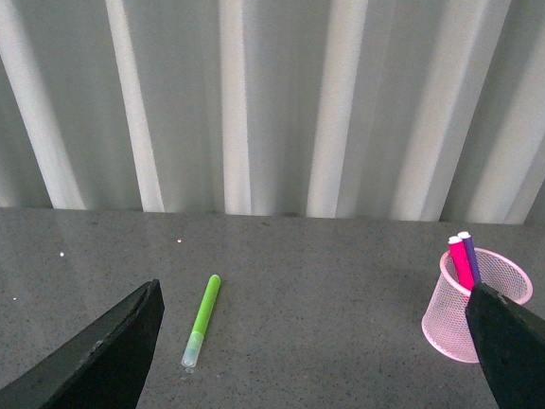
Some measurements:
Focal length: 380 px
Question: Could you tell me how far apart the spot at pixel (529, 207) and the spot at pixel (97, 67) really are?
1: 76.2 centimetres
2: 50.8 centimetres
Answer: 1

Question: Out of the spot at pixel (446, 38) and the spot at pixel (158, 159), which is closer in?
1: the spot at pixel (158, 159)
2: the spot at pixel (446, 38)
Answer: 2

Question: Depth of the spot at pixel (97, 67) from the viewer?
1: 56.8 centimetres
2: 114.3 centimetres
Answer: 1

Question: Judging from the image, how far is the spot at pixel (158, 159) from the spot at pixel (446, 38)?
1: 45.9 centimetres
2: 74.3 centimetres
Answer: 1

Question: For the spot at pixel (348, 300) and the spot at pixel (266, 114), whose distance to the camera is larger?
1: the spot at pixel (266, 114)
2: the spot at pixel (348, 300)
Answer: 1

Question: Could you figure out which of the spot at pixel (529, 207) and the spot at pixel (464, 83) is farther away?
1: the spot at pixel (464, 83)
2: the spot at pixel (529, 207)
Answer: 2

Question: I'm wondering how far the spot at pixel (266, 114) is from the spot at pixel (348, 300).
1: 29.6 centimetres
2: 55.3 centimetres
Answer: 1

